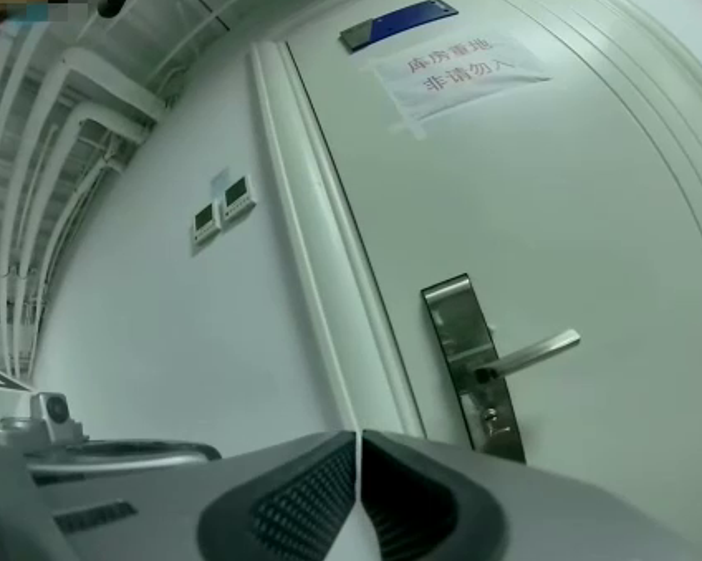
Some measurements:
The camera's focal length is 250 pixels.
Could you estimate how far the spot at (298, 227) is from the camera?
16 inches
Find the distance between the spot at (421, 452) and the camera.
3 inches
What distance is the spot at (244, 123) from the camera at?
23 inches
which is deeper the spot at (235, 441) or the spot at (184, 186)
The spot at (184, 186)
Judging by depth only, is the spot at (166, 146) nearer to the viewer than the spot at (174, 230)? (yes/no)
No
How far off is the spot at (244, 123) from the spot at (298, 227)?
16 inches
